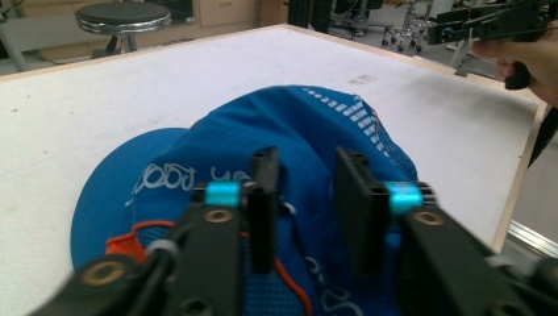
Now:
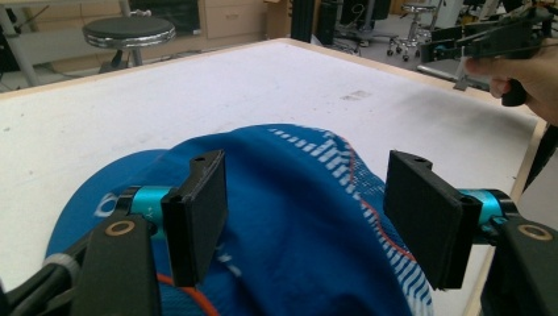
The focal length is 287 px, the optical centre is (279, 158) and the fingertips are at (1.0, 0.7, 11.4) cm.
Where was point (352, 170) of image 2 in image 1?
[377, 132]
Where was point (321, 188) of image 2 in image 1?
[356, 146]
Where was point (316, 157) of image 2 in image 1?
[349, 117]
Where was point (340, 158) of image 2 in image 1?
[369, 119]
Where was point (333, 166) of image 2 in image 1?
[364, 126]
